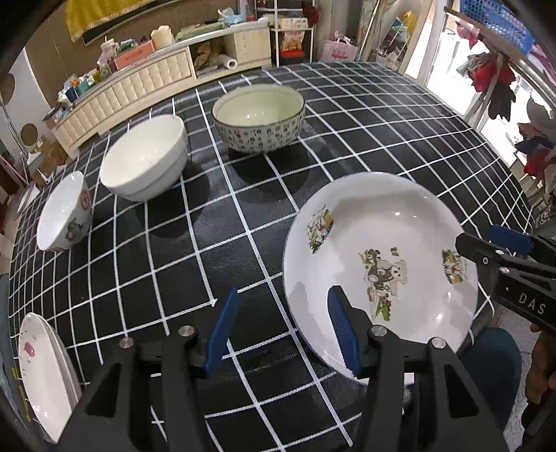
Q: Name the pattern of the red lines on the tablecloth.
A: The lines are white, forming a grid
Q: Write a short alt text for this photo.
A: A robot gripper reaches over a table set with bowls and decorated plates.
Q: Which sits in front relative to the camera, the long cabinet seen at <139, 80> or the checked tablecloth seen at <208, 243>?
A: It's the checked tablecloth.
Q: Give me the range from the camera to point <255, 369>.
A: The camera is 13.9 centimetres from point <255, 369>.
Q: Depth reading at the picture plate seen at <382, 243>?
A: Its depth is about 17.6 centimetres.
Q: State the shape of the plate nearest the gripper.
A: Round
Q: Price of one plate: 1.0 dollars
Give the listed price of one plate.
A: 1.0 dollars
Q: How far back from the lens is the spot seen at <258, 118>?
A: 24.8 centimetres or so.
